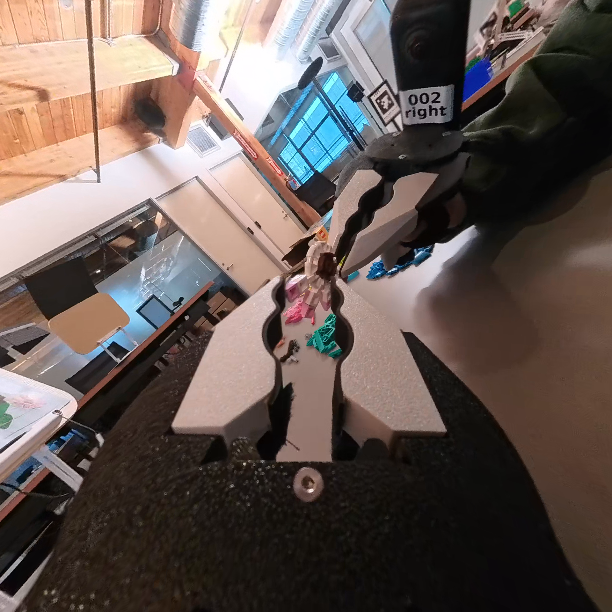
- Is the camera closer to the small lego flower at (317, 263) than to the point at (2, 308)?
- yes
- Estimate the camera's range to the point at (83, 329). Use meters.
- 1.360 meters
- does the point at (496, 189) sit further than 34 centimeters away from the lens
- no
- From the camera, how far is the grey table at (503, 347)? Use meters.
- 0.157 meters
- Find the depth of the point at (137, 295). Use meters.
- 3.615 meters
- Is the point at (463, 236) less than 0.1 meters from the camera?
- no
